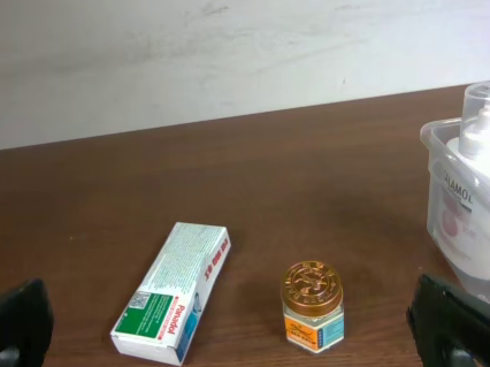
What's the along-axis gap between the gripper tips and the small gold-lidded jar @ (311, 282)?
11.3 centimetres ahead.

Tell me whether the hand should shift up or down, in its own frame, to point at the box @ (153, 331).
In the tool frame, pointing straight at the box @ (153, 331) requires the gripper to move down.

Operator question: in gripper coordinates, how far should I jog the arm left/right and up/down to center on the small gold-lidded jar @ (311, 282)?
It's 5.0 centimetres to the right and 10.3 centimetres down.

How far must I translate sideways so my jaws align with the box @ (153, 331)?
It's 5.5 centimetres to the left.

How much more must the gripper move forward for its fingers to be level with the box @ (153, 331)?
10.5 centimetres from the fingertips.

